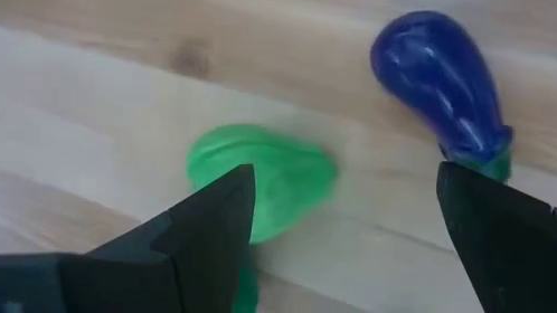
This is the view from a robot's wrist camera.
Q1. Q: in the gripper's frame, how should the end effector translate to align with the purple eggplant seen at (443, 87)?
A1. right 3.4 cm / up 2.1 cm

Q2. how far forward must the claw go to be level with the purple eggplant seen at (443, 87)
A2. 2.4 cm

